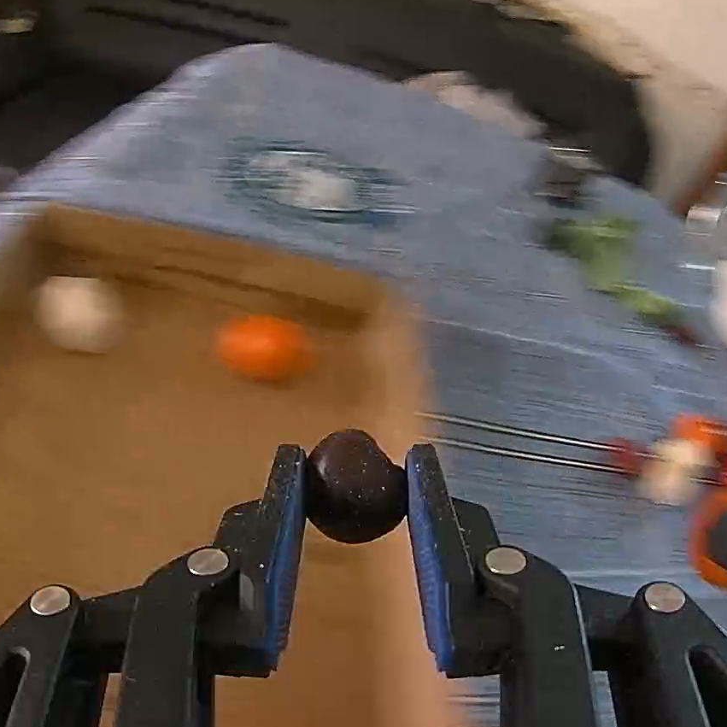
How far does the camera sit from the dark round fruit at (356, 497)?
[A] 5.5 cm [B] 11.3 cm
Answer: B
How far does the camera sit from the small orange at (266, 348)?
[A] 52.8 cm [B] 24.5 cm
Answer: B
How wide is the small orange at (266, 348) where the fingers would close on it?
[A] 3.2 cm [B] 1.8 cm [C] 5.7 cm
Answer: A
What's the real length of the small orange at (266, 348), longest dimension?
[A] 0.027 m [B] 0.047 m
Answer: B
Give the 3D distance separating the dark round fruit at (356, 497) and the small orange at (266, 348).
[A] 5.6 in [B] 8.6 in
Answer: A
